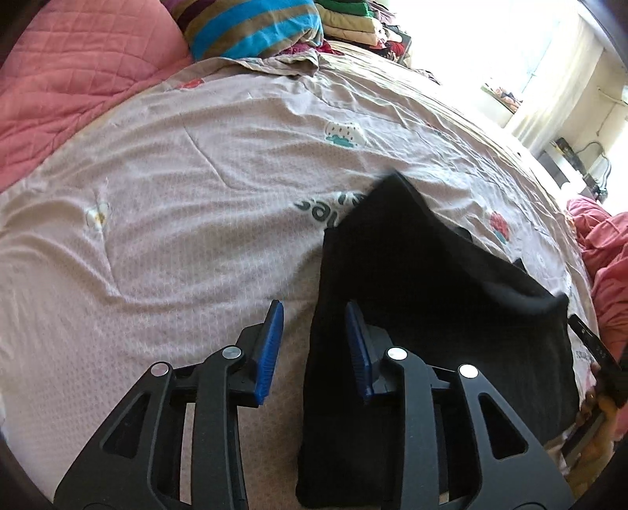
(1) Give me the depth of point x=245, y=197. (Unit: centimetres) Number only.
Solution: 19
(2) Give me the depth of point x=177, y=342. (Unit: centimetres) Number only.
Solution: 12
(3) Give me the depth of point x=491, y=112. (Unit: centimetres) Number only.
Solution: 177
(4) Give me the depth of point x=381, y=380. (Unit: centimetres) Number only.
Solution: 7
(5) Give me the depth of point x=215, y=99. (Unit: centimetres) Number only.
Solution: 27
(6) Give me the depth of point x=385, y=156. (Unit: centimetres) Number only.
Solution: 28
